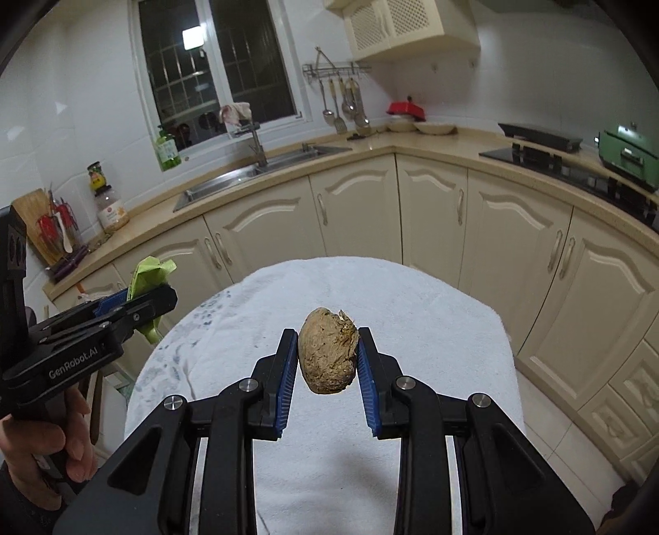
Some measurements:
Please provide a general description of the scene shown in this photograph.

The photograph shows a kitchen with cream-coloured cabinets, a curved countertop, a sink beneath a window and a stove on the right. In the foreground, a black gripper holds a brown, lumpy object above a surface covered with a white cloth. A second gripper, held by a hand on the left, grasps something green.

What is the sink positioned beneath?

The sink is positioned beneath the window.

The point at (523, 163) and the point at (279, 193): which one is nearer to the camera?

The point at (523, 163) is nearer the lens.

Say which is more distant from the camera: the point at (260, 88) or the point at (172, 319).

Farther: the point at (260, 88)

How far away from the viewer does the table seen at (433, 313) sit?

315 millimetres or so.

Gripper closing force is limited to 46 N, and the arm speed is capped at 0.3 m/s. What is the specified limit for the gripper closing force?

46 N

